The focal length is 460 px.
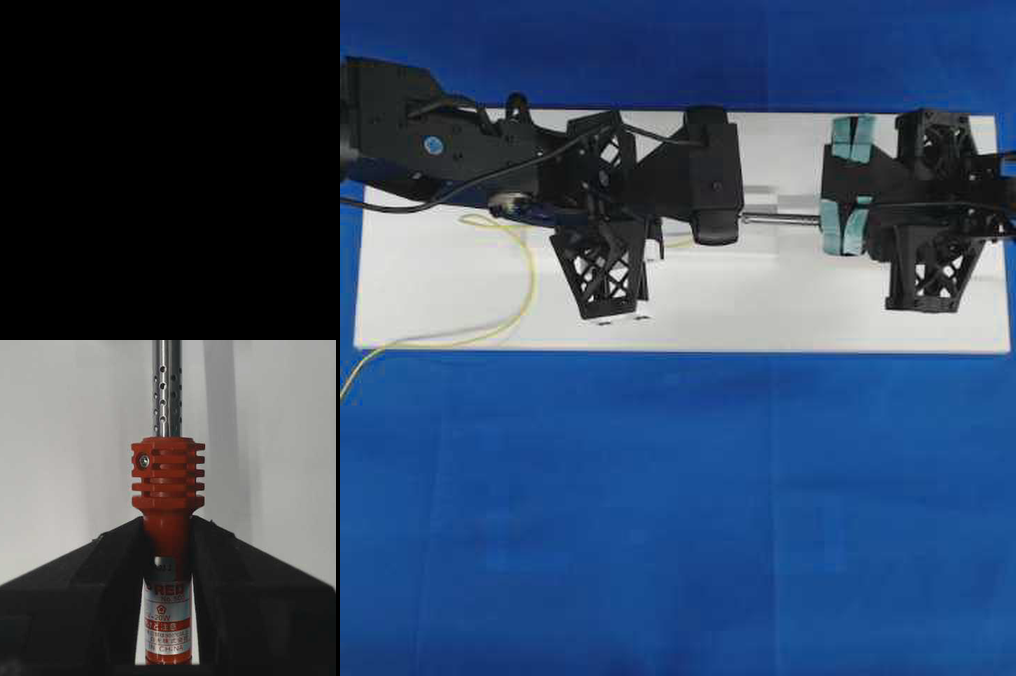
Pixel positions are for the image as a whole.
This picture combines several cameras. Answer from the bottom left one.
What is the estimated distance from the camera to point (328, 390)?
209 mm

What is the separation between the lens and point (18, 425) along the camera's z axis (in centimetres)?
19.2

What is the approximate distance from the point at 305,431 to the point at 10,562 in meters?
0.147

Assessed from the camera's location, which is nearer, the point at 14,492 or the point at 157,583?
the point at 157,583

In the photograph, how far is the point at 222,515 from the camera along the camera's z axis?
21.5cm

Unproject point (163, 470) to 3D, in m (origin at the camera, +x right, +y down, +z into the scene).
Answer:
(-0.001, -0.012, 0.145)

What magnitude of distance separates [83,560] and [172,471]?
0.053m

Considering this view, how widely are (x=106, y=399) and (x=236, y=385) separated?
5.8cm

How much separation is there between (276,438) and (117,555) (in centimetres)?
12.8

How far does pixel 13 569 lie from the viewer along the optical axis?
0.205m

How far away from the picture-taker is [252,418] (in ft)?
0.677

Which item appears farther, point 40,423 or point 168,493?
point 40,423

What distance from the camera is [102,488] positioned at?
0.668ft

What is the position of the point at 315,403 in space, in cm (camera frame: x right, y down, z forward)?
(6.8, -4.8, 20.9)

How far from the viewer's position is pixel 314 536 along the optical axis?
224mm

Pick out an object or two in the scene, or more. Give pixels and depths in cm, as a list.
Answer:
- soldering iron [167, 515]: 14.8 cm

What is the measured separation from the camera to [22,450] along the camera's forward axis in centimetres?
19.4
